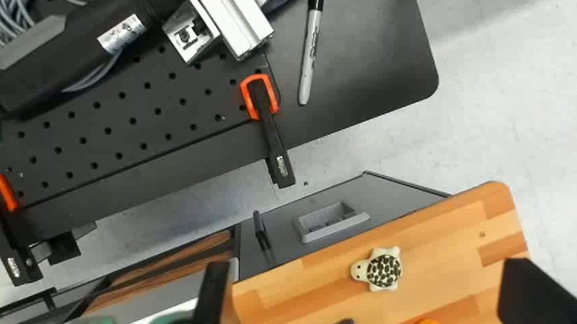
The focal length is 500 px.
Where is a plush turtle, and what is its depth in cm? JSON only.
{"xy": [377, 270], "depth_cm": 65.9}
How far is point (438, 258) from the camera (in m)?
0.670
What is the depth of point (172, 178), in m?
0.501
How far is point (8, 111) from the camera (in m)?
0.442
